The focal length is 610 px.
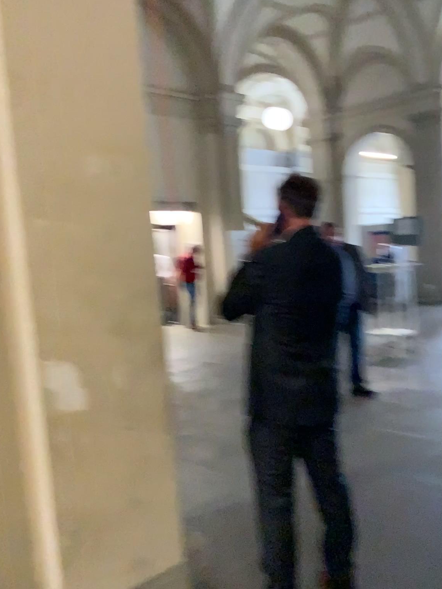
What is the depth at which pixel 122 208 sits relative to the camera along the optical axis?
2.37 metres

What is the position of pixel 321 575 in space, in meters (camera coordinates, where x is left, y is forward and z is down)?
(-0.45, 2.70, 1.26)

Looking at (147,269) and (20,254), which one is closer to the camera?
(20,254)

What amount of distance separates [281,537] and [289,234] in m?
1.15

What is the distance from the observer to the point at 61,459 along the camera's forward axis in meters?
2.19

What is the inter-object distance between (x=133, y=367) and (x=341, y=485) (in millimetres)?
985

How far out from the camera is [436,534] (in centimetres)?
305

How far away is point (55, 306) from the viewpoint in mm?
2192

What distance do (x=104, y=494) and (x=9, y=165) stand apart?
1239 millimetres

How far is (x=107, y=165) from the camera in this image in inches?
92.1

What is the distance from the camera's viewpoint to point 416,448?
4.33 metres

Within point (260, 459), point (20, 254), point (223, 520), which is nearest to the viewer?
point (20, 254)

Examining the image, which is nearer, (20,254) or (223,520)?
(20,254)

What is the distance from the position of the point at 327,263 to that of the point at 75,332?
38.0 inches

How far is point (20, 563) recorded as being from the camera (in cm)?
226

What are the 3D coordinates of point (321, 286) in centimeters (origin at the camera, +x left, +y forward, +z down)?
(-38, 230, -3)

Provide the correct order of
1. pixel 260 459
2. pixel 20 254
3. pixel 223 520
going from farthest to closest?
pixel 223 520 > pixel 260 459 > pixel 20 254

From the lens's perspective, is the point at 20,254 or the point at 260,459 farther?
the point at 260,459

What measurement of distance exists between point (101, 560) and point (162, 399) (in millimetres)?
653

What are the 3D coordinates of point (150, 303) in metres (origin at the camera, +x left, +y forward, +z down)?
(0.28, 2.47, 0.04)

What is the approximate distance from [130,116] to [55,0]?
46cm

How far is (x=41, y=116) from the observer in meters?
2.15

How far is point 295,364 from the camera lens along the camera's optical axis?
7.52 ft
